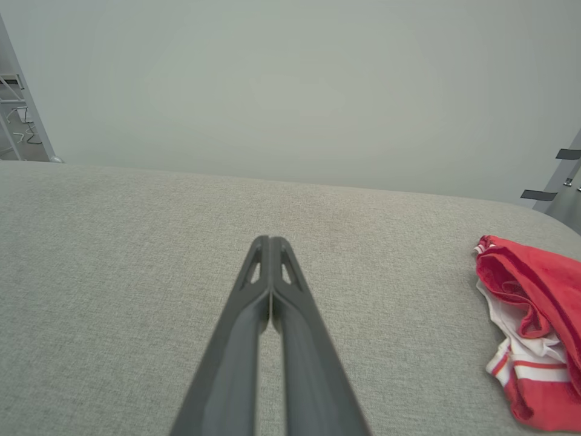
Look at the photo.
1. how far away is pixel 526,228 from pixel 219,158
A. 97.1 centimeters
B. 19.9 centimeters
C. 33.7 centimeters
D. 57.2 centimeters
D
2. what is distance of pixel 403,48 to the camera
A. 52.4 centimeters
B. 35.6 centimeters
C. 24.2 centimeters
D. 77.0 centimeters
A
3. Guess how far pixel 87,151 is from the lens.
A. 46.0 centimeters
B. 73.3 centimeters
B
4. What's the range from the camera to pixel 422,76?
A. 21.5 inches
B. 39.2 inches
A
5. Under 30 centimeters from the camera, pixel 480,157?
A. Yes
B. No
B
